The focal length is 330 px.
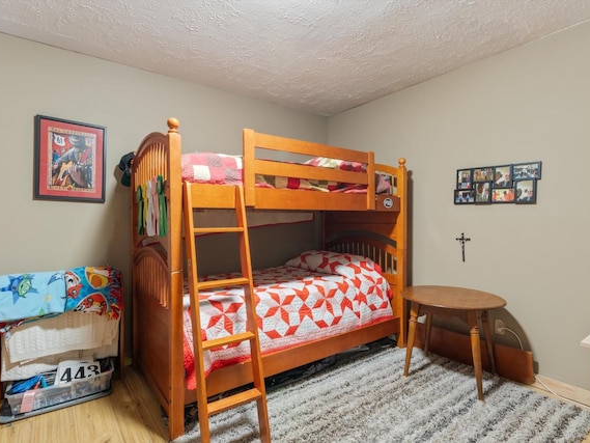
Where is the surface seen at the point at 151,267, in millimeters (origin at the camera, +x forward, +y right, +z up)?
(2155, -955, -304)

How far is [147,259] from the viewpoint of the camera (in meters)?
2.24

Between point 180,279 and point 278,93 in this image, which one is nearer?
point 180,279

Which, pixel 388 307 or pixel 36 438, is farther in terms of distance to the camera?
pixel 388 307

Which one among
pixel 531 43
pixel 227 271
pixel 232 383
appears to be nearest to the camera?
pixel 232 383

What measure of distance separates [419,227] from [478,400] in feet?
4.72

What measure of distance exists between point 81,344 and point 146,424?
2.33 feet

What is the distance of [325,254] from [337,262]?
0.25 meters

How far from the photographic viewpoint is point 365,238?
3.35 metres

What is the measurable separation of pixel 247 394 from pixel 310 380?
2.61ft

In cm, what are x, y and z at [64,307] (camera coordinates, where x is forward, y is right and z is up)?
(200, -144, -54)

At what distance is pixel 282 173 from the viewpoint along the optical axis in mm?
2118

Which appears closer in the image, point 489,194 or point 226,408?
point 226,408

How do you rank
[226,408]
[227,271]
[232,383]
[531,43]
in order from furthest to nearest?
[227,271] → [531,43] → [232,383] → [226,408]

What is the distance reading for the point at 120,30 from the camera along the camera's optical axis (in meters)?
2.09

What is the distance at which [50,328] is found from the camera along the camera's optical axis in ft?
6.54

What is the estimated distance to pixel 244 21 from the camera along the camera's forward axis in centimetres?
202

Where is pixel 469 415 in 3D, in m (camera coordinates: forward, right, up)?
(1.94, 1.01, -1.12)

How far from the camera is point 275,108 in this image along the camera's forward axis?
351 centimetres

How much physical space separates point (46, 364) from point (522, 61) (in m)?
3.79

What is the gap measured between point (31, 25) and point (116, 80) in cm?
59

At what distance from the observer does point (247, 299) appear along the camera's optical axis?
1.88 meters

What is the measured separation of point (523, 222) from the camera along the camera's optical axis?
240 cm
